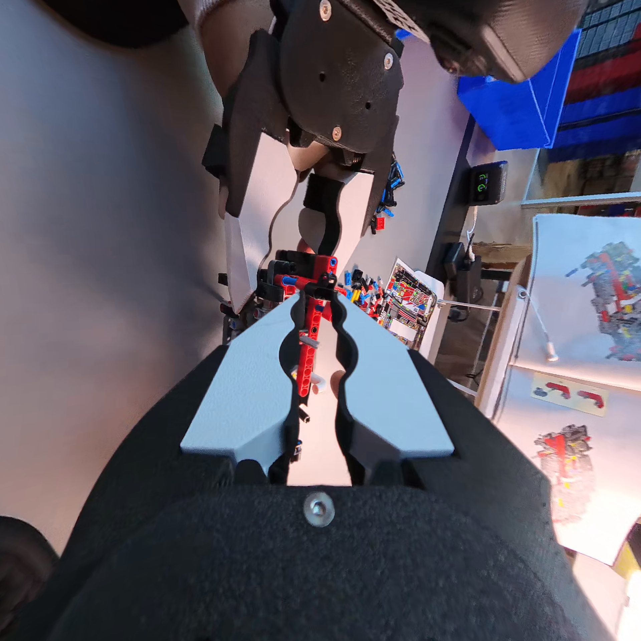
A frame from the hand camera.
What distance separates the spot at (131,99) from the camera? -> 175 mm.
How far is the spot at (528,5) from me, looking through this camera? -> 68 mm.
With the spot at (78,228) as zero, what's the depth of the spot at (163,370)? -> 54 mm.
